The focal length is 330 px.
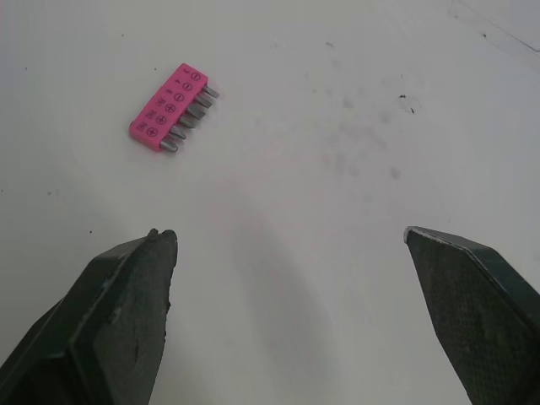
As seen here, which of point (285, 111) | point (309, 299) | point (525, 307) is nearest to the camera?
point (525, 307)

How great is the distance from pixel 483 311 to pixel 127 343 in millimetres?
71

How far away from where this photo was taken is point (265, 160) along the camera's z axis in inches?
6.89

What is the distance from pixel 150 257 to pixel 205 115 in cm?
11.3

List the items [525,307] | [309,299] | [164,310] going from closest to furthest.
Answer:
[525,307]
[164,310]
[309,299]

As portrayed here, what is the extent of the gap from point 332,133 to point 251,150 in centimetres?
5.2

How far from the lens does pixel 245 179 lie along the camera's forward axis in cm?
16.8

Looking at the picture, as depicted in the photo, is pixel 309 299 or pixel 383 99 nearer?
pixel 309 299

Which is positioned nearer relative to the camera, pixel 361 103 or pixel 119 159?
pixel 119 159

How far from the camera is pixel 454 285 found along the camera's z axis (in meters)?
0.075

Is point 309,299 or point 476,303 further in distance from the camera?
point 309,299

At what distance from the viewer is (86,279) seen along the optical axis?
0.208 ft

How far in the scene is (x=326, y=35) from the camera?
0.220 meters

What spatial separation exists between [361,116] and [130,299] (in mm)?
179

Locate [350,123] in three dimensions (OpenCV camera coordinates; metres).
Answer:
(0.051, -0.050, 0.201)

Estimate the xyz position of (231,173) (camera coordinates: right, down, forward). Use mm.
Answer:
(-18, -16, 167)

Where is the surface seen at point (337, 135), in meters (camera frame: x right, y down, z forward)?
(0.042, -0.041, 0.195)

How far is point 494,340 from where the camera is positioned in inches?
2.47

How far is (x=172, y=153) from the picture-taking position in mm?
163

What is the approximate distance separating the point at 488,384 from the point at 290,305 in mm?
91

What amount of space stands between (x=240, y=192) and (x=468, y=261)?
11.1 centimetres

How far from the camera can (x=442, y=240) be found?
3.17 inches

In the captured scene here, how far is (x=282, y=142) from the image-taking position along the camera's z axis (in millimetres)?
182
